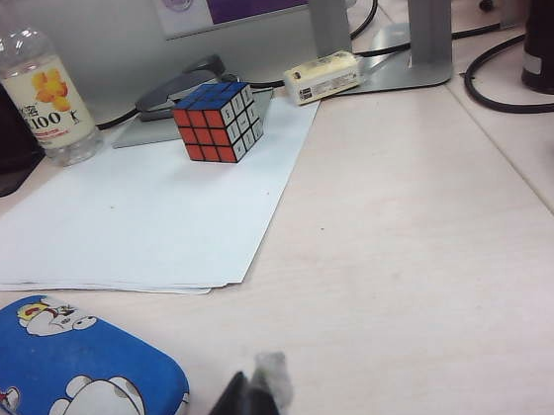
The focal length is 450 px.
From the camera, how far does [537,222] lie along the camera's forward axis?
0.282 meters

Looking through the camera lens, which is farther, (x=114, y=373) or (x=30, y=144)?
(x=30, y=144)

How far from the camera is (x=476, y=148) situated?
1.194 ft

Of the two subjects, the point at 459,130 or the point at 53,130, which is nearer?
the point at 459,130

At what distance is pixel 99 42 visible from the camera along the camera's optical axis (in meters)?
0.555

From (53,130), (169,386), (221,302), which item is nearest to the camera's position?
(169,386)

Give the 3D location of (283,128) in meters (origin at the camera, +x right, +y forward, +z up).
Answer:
(0.007, 0.475, 0.083)

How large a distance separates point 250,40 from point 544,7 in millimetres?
312

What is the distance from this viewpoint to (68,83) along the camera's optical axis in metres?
0.505

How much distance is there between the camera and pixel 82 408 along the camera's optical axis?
22.3 cm

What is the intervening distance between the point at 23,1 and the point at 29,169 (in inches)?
7.61

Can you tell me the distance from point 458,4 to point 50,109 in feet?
1.890

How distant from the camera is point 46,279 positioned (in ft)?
1.179

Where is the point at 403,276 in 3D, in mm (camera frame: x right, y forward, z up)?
(77, 274, -42)

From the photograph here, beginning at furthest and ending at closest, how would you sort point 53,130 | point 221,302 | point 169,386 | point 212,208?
point 53,130 > point 212,208 > point 221,302 > point 169,386

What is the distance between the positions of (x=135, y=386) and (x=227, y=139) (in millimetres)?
252

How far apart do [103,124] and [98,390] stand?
0.435 metres

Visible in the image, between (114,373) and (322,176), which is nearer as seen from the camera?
(114,373)

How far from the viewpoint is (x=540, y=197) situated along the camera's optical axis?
0.302m

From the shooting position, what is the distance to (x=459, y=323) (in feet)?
0.783

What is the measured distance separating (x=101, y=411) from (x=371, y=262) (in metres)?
0.173

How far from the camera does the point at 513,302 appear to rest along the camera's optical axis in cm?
24.1

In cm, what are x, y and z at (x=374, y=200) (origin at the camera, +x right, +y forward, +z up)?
(7.4, 34.1, 0.6)
